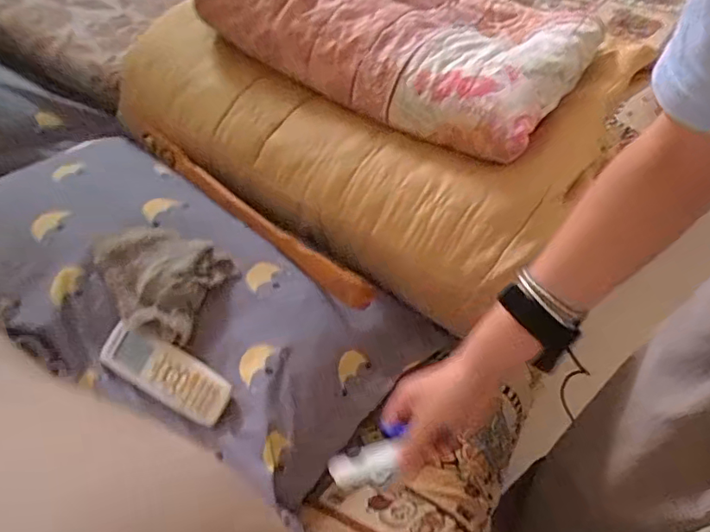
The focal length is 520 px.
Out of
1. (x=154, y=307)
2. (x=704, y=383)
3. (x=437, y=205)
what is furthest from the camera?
(x=437, y=205)

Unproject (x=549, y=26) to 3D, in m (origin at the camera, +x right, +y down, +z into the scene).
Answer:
(0.292, -0.359, 0.785)

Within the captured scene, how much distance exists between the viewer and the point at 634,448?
570 mm

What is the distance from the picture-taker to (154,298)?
576mm

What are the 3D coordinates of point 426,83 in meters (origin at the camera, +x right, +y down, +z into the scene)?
(0.089, -0.229, 0.656)

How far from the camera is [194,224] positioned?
26.08 inches

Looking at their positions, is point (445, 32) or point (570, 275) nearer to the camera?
point (570, 275)

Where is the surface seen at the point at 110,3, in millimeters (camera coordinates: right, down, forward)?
(-501, -540, 1075)

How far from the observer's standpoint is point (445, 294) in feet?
2.078

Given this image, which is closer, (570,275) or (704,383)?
(570,275)

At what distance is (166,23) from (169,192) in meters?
0.262

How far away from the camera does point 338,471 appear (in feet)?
1.594

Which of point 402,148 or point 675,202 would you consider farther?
point 402,148

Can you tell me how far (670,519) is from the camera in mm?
553

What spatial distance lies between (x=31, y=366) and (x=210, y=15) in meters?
0.547

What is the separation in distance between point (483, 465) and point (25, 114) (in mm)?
854

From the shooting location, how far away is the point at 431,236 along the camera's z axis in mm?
633

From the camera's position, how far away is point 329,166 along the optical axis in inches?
26.93

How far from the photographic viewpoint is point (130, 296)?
0.586m

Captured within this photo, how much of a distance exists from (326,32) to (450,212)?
11.69 inches

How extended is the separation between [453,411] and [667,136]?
266mm

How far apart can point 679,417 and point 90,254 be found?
0.649 metres

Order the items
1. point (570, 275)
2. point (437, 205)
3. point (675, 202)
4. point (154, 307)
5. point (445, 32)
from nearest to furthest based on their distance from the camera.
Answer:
point (675, 202), point (570, 275), point (154, 307), point (437, 205), point (445, 32)
